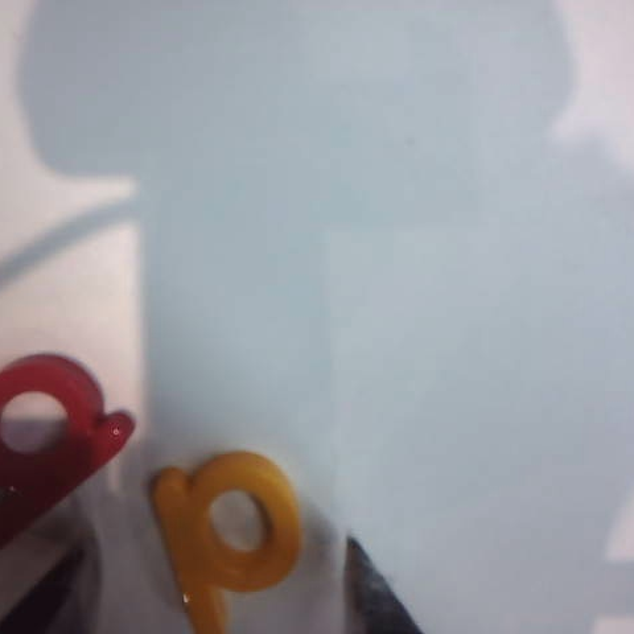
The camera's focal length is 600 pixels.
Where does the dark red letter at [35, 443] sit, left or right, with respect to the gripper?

I'm going with left.

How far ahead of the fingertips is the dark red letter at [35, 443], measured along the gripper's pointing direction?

About 0.5 in along the axis.

